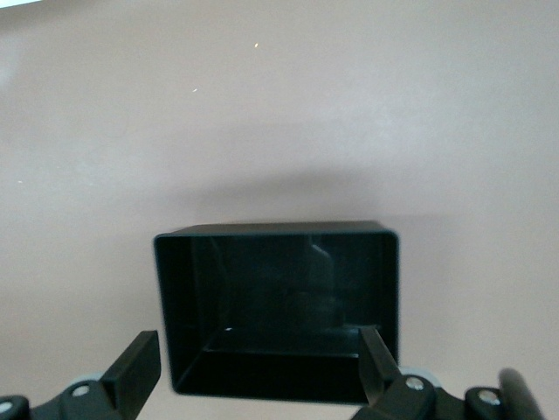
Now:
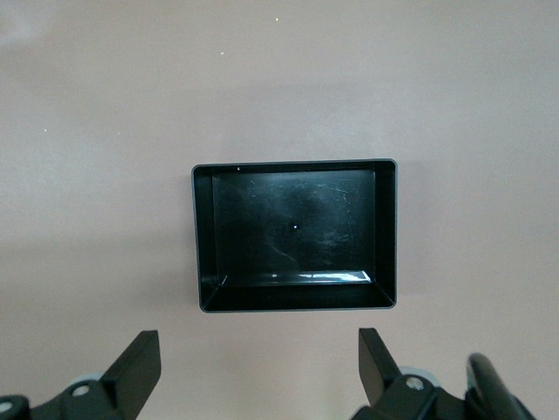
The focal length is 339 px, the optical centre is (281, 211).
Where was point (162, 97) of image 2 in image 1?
[131, 143]
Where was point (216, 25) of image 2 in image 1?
[186, 57]
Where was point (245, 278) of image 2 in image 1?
[232, 344]
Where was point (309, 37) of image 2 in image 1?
[296, 64]
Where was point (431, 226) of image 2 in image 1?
[454, 293]
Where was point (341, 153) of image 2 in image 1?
[339, 205]
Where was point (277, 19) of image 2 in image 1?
[256, 45]
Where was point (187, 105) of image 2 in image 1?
[159, 151]
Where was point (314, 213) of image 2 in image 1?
[307, 276]
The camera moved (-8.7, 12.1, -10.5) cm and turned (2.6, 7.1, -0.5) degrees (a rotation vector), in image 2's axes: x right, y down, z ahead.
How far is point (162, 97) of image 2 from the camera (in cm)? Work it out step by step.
In image 1: (131, 143)
Lens distortion: small
With the camera's turn undone = (131, 143) rotated by (-2.6, -7.1, 0.5) degrees = (80, 153)
Shift in x = 80 − 162 = -82 px
Pixels from centre = 80 − 281 = -201 px
Depth = (focal length × move right − pixels from centre × move ahead) / shift = (339 × (-8.7) − (-201) × (-10.5)) / (-82) = (-2949.3 − 2110.5) / (-82) = -5059.8 / (-82) = 61.7 cm
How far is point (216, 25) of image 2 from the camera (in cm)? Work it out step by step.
In image 1: (186, 57)
Lens distortion: small
With the camera's turn undone = (186, 57) rotated by (-2.6, -7.1, 0.5) degrees = (143, 68)
Shift in x = 143 − 216 = -73 px
Pixels from centre = 143 − 281 = -138 px
Depth = (focal length × move right − pixels from centre × move ahead) / shift = (339 × (-8.7) − (-138) × (-10.5)) / (-73) = (-2949.3 − 1449) / (-73) = -4398.3 / (-73) = 60.3 cm
